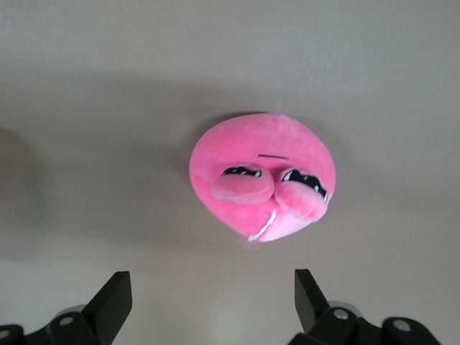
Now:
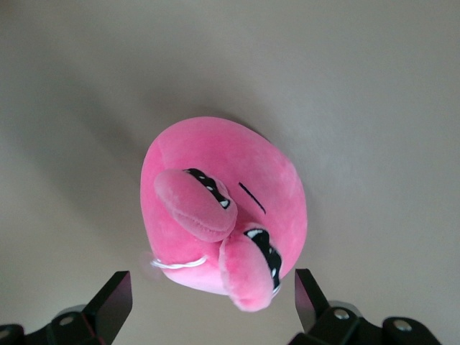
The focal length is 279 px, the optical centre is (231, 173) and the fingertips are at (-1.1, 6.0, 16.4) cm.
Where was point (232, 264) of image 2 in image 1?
[289, 201]
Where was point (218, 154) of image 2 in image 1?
[233, 149]
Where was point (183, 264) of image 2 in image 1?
[265, 225]
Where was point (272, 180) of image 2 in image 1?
[276, 136]
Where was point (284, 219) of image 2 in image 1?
[302, 153]
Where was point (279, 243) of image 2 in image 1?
[311, 168]
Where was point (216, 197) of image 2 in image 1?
[251, 174]
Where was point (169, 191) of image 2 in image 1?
[224, 191]
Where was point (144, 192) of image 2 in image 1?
[209, 205]
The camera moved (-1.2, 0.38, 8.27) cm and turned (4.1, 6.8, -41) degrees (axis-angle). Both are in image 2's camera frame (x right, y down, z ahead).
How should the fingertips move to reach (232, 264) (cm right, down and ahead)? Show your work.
Match in image 1: (289, 201)
Lens distortion: small
Without the rotation = (289, 201) rotated by (-4.1, -6.8, 41) degrees = (219, 239)
Shift in y = 239 - 264 = -25 px
Pixels from centre = 239 - 173 = 66 px
Depth = (focal length * move down - pixels from centre * move ahead) / shift = (279 * 0.38 - 66 * 8.27) / (-25) = (106.02 - 545.82) / (-25) = -439.8 / (-25) = 17.6 cm
Right of the camera = (x - centre x) * depth / focal length = (232 - 231) * 17.6 / 279 = 0.1 cm
Down from the camera = (y - centre y) * depth / focal length = (264 - 173) * 17.6 / 279 = 5.7 cm
Offset = (right, down, depth) - fingertips = (0.1, 5.7, 17.6) - (-1.1, 6.0, 16.4) = (1.2, -0.3, 1.2) cm
Is that point where the fingertips would close? maybe
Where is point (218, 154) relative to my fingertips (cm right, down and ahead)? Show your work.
Match in image 1: (233, 149)
Lens distortion: small
Without the rotation = (233, 149) rotated by (-4.1, -6.8, 41) degrees = (211, 163)
Shift in y = 163 - 154 = 9 px, too small to triangulate
Estimated depth ≈ 22.5 cm
Right of the camera = (x - centre x) * depth / focal length = (218 - 231) * 22.5 / 279 = -1.0 cm
Down from the camera = (y - centre y) * depth / focal length = (154 - 173) * 22.5 / 279 = -1.5 cm
Offset = (right, down, depth) - fingertips = (-1.0, -1.5, 22.5) - (-1.1, 6.0, 16.4) = (0.1, -7.5, 6.1) cm
Is that point where the fingertips would close? no
